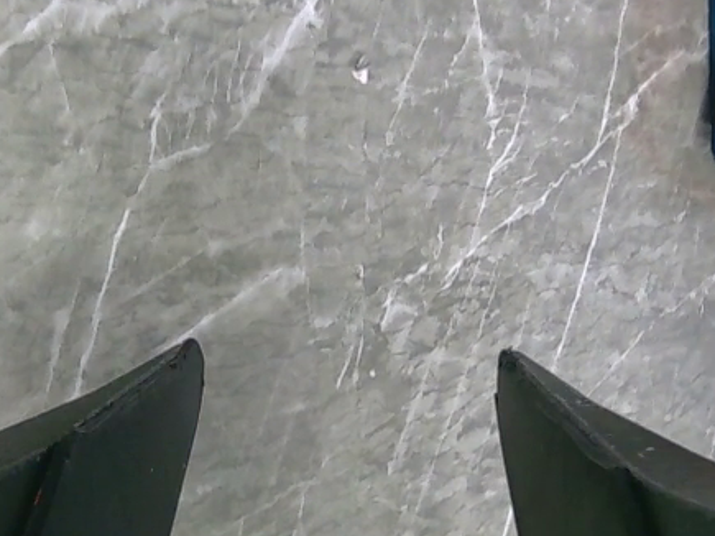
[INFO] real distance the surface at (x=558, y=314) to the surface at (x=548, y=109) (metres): 0.14
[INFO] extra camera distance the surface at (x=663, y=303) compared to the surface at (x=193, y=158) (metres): 0.20
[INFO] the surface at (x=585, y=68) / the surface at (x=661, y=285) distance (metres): 0.18
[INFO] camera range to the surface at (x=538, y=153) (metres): 0.41
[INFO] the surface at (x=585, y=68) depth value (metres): 0.44
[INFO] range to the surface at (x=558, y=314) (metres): 0.43
